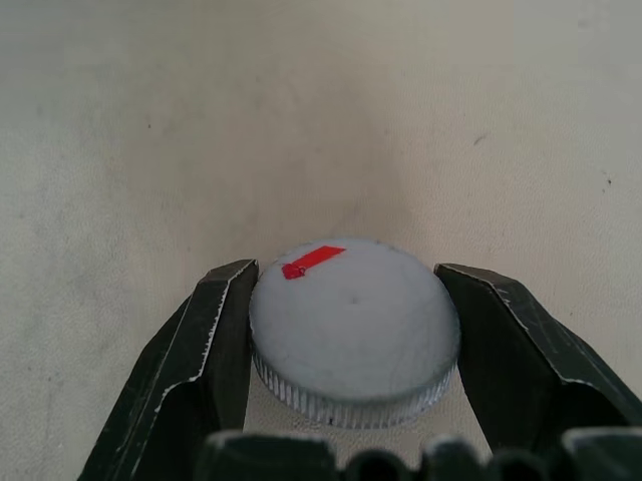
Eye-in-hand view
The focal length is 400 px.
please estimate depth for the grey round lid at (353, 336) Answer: Approx. 3 inches.
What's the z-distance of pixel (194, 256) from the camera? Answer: Approx. 4 inches.
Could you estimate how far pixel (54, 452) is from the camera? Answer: Approx. 3 inches.
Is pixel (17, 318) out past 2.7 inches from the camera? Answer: Yes.
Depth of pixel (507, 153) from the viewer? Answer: Approx. 5 inches.
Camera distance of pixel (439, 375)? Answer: Approx. 3 inches.
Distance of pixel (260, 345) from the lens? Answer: Approx. 3 inches.
